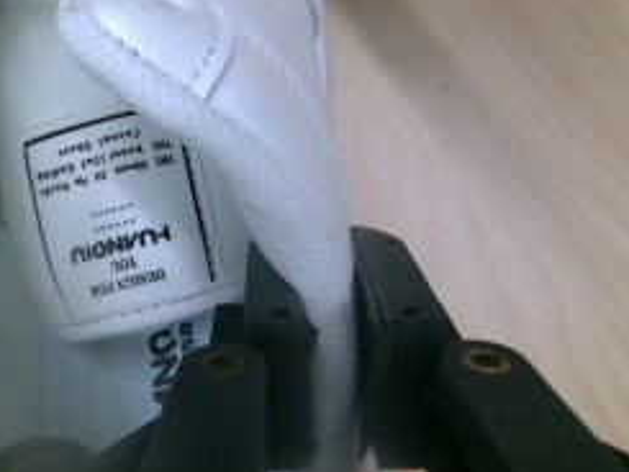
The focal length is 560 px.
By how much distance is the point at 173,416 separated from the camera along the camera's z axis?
0.197ft

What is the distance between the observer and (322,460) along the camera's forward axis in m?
0.089

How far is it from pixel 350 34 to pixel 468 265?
0.095m

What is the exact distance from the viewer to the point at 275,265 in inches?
3.44

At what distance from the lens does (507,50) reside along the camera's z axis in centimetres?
20.9

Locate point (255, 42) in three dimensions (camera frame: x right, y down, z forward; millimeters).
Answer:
(-10, -31, 89)

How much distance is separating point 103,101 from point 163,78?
41mm

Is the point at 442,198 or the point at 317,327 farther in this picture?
the point at 442,198

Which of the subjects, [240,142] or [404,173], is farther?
[404,173]

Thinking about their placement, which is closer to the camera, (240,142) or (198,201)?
(240,142)

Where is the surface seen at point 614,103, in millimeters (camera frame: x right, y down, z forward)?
(108, -48, 209)

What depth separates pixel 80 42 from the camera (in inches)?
3.08

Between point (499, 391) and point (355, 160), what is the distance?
14.6cm

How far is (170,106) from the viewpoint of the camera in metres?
0.079

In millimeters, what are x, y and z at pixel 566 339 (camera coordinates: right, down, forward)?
(89, 37, 205)

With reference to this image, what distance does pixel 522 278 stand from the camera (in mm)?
205

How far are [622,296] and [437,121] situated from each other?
90 millimetres

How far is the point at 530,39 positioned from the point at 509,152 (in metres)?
0.042

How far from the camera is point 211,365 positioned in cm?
7.1

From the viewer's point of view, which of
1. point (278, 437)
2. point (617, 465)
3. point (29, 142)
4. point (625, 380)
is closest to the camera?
point (617, 465)

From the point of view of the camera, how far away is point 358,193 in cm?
20.4

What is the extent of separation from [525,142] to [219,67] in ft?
0.504

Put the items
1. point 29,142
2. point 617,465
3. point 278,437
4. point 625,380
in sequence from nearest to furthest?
point 617,465, point 278,437, point 29,142, point 625,380
